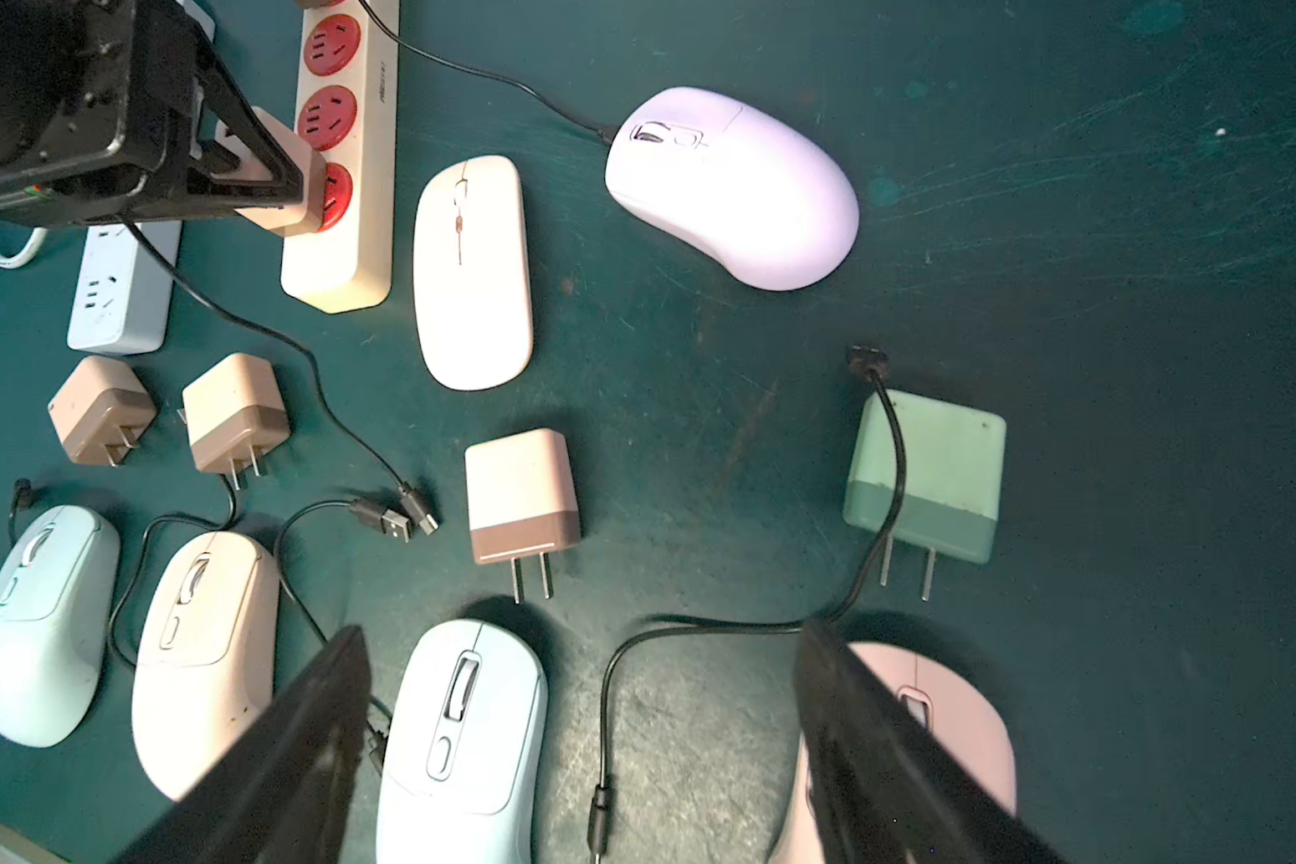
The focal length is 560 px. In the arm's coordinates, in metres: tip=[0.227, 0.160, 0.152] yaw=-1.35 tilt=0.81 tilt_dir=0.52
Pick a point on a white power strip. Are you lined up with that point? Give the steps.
White power strip: pixel (120, 291)
Where the gripper would land if lowered straight down: (675, 598)
Offset right in the picture ≈ -0.307 m
Offset up in the picture ≈ 0.149 m
Picture right, in the arm's axes = (cos(yaw), sin(yaw)) = (cos(-1.35), sin(-1.35)) = (0.219, -0.976)
Picture up, in the arm's axes = (-sin(yaw), cos(yaw)) = (0.976, 0.219)
Move = offset right × picture right + offset up × picture up = -0.307 × (0.219, -0.976) + 0.149 × (0.976, 0.219) = (0.078, 0.332) m
New position = tip + move = (0.227, 0.160) + (0.078, 0.332) = (0.305, 0.492) m
Distance to move = √(0.078² + 0.332²) = 0.341 m
Lined up (within 0.02 m)? 0.341 ≥ 0.02, so no
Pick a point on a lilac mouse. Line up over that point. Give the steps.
Lilac mouse: pixel (734, 186)
Where the gripper would land if lowered straight down: (675, 598)
Offset right in the picture ≈ 0.036 m
Offset up in the picture ≈ 0.150 m
Picture right, in the arm's axes = (cos(yaw), sin(yaw)) = (cos(-1.35), sin(-1.35)) = (0.219, -0.976)
Picture up, in the arm's axes = (-sin(yaw), cos(yaw)) = (0.976, 0.219)
Move = offset right × picture right + offset up × picture up = 0.036 × (0.219, -0.976) + 0.150 × (0.976, 0.219) = (0.154, -0.002) m
New position = tip + move = (0.227, 0.160) + (0.154, -0.002) = (0.381, 0.158) m
Distance to move = √(0.154² + (-0.002)²) = 0.154 m
Lined up already (within 0.02 m)? 0.154 ≥ 0.02, so no
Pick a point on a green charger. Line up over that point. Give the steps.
Green charger: pixel (927, 472)
Where the gripper would land if lowered straight down: (675, 598)
Offset right in the picture ≈ 0.089 m
Offset up in the picture ≈ 0.041 m
Picture right, in the arm's axes = (cos(yaw), sin(yaw)) = (cos(-1.35), sin(-1.35)) = (0.219, -0.976)
Picture up, in the arm's axes = (-sin(yaw), cos(yaw)) = (0.976, 0.219)
Move = offset right × picture right + offset up × picture up = 0.089 × (0.219, -0.976) + 0.041 × (0.976, 0.219) = (0.060, -0.078) m
New position = tip + move = (0.227, 0.160) + (0.060, -0.078) = (0.287, 0.082) m
Distance to move = √(0.060² + (-0.078)²) = 0.098 m
Lined up already (within 0.02 m)? 0.098 ≥ 0.02, so no
